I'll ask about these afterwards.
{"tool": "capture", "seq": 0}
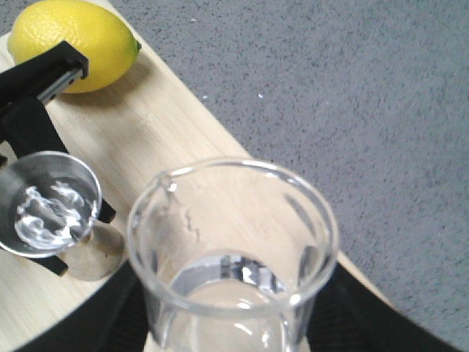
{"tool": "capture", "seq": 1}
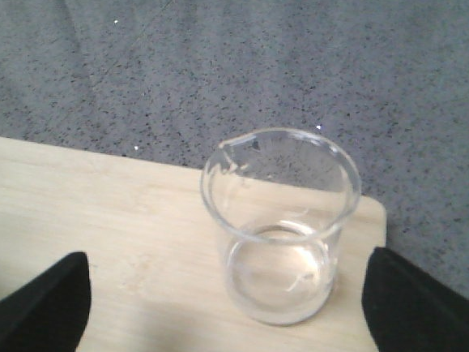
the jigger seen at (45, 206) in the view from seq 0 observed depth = 0.179 m
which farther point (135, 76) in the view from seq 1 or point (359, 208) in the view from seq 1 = point (135, 76) in the view from seq 1
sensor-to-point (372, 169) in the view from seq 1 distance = 0.231 m
